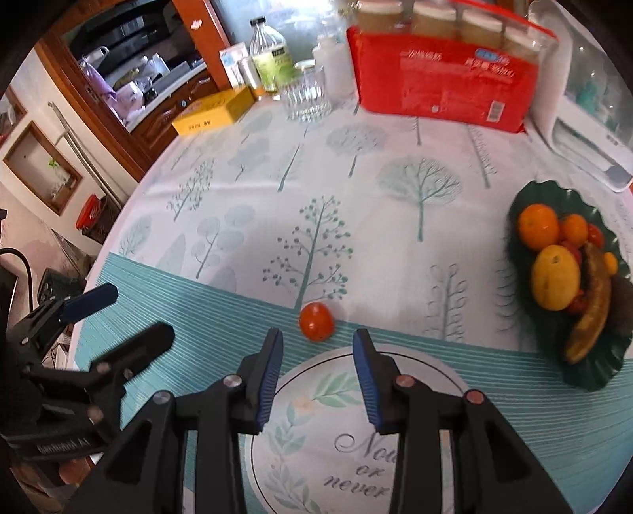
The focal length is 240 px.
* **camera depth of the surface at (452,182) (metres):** 0.231
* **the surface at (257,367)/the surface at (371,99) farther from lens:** surface at (371,99)
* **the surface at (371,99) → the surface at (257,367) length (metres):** 0.375
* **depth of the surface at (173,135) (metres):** 1.075
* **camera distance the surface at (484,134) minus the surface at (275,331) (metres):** 0.145
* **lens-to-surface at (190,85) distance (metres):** 1.028
